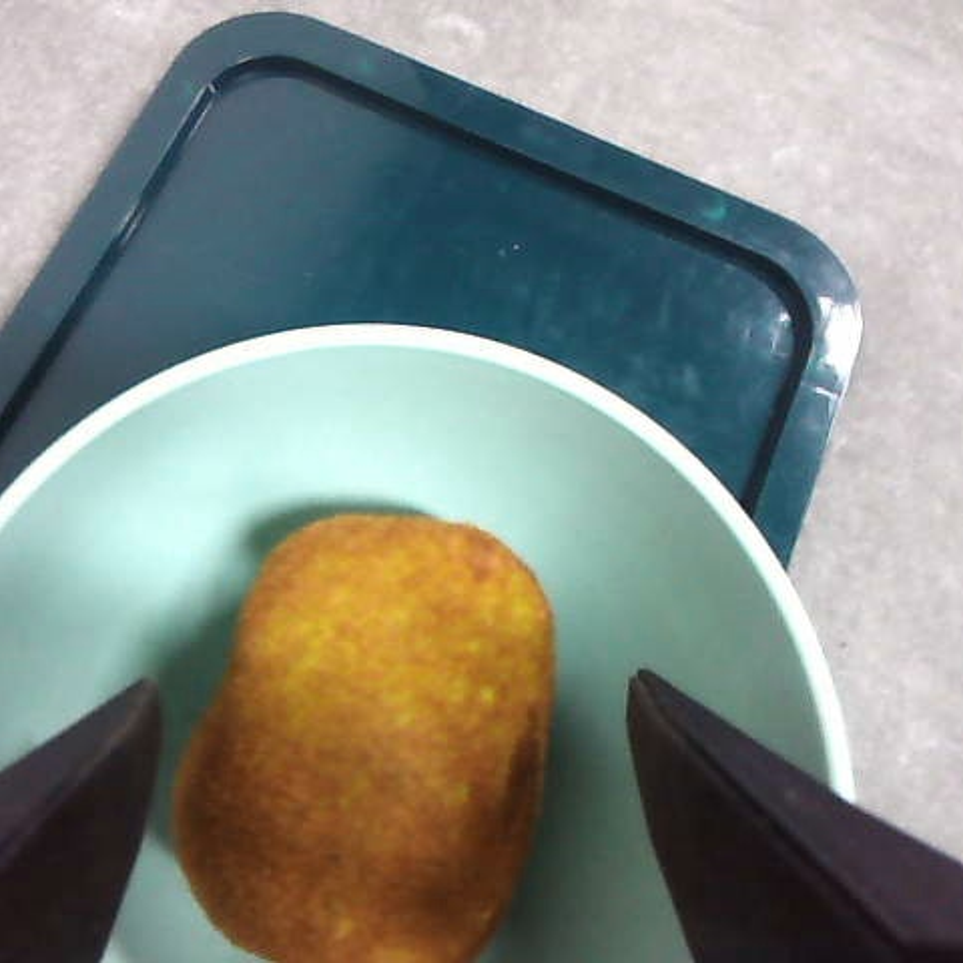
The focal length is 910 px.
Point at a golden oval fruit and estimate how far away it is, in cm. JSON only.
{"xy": [368, 733], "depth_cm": 12.6}
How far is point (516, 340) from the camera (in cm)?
20.1
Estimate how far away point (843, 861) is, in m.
0.077
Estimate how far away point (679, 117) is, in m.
0.224
